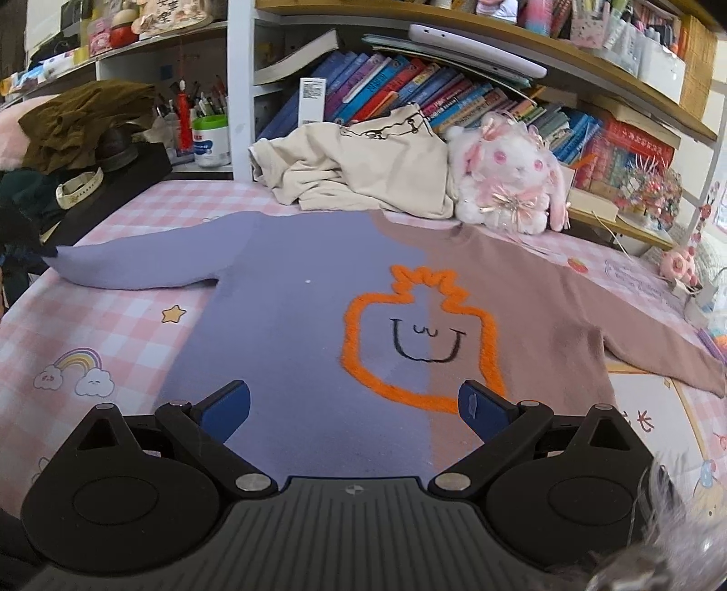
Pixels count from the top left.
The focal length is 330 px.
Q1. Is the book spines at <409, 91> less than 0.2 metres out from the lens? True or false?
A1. false

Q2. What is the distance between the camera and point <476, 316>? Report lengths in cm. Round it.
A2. 31 centimetres from the camera.

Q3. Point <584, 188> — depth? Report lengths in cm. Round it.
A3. I'd say 51 centimetres.

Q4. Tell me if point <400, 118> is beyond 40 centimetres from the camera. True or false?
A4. true

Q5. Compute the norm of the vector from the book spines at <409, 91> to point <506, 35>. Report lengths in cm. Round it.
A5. Just about 20 centimetres.

